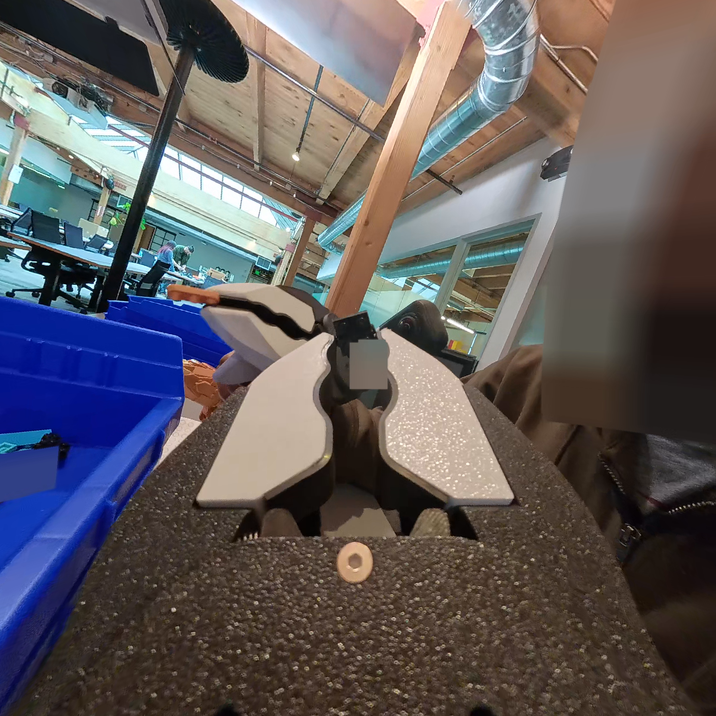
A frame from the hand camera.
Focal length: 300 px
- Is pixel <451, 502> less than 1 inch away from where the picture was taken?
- no
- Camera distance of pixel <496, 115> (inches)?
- approximately 73.1 inches
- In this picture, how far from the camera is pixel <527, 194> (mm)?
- approximately 2481 millimetres
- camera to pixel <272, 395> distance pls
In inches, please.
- approximately 3.6 inches
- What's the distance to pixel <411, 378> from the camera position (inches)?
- approximately 3.8 inches
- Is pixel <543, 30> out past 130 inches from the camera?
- no
